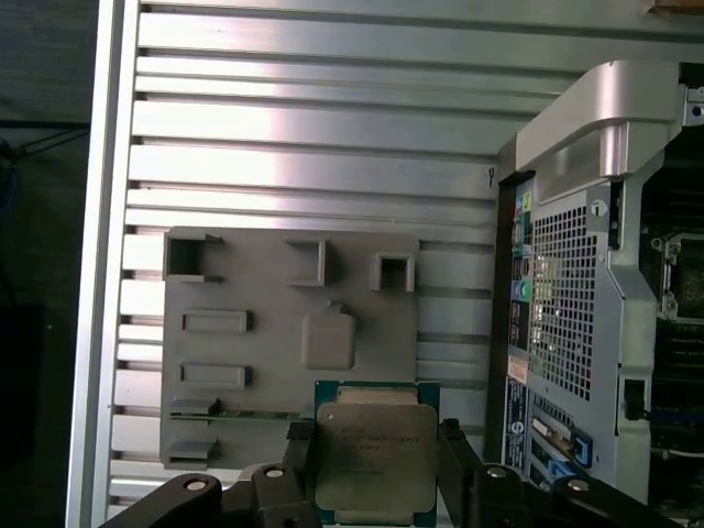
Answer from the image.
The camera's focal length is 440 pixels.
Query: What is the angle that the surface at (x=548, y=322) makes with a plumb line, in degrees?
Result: 0
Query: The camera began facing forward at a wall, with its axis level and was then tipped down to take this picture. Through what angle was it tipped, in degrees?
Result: 87
